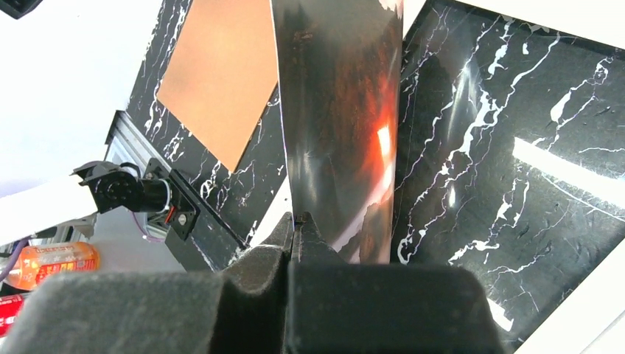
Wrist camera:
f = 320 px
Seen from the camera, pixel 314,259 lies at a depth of 3 in.
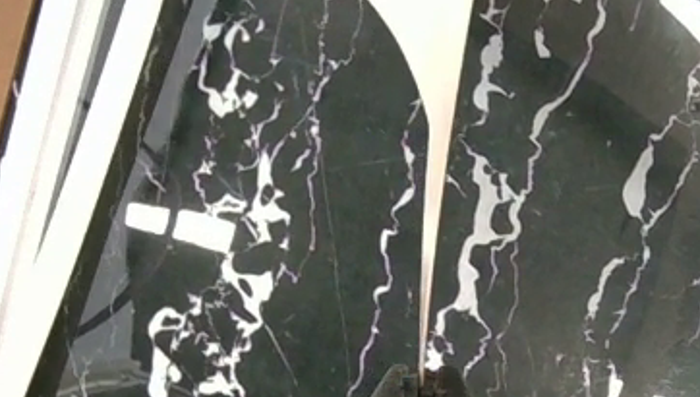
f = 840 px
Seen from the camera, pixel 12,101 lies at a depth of 17 in.
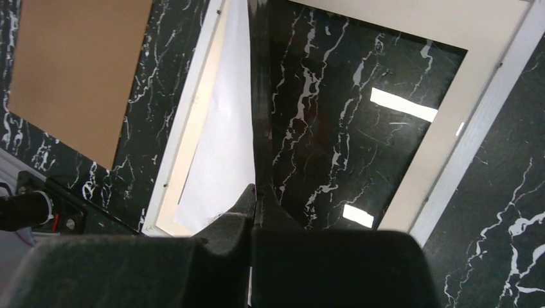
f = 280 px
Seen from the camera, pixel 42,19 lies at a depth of 20 in.
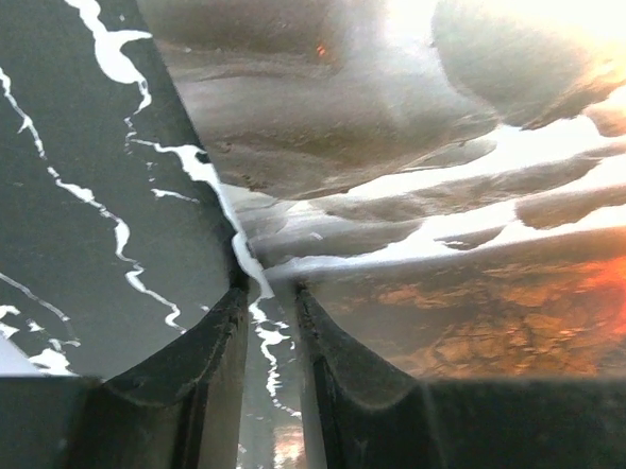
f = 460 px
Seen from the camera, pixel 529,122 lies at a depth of 4 in.
